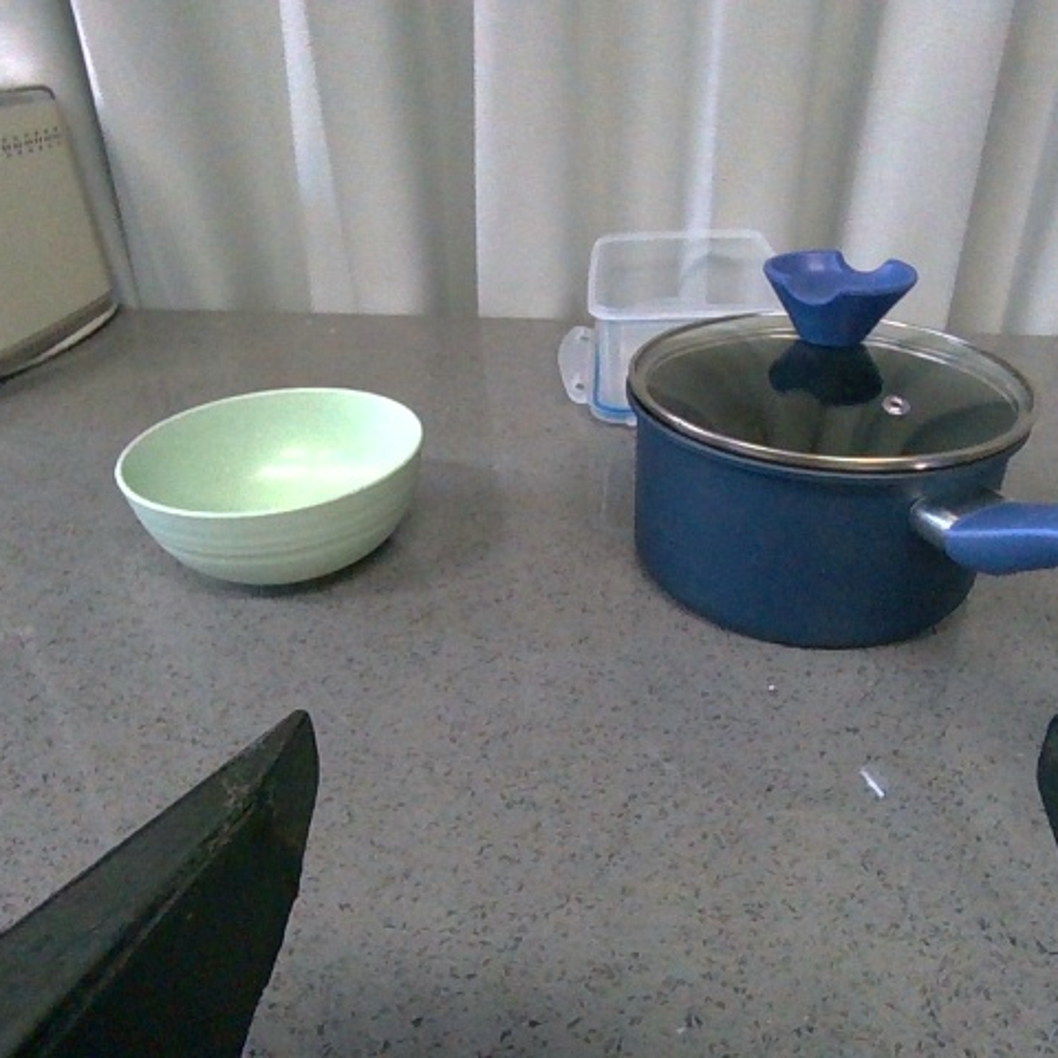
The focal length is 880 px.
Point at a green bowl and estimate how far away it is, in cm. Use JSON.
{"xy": [272, 486], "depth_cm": 46.0}
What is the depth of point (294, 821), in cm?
9.2
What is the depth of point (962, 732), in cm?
32.1
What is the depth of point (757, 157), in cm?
66.9
